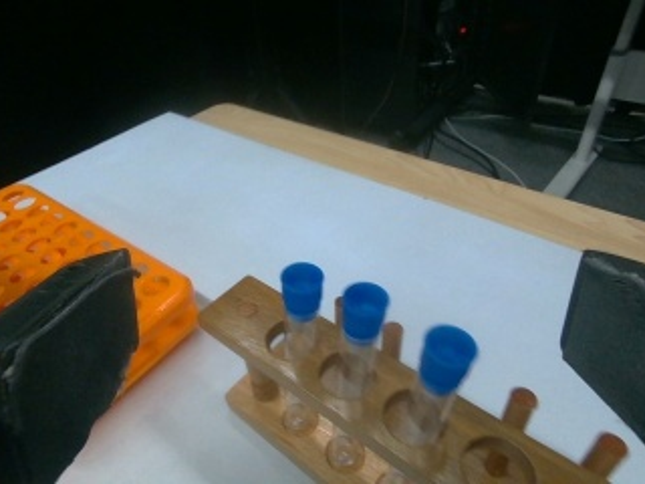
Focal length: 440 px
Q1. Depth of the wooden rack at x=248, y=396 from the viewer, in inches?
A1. 9.8 in

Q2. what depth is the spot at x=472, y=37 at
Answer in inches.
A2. 76.4 in

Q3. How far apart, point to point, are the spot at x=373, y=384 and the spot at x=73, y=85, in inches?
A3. 50.0 in

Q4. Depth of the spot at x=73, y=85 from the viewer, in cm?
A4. 113.3 cm

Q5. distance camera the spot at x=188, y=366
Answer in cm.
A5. 28.3 cm

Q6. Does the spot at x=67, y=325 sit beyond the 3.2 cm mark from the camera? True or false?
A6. True

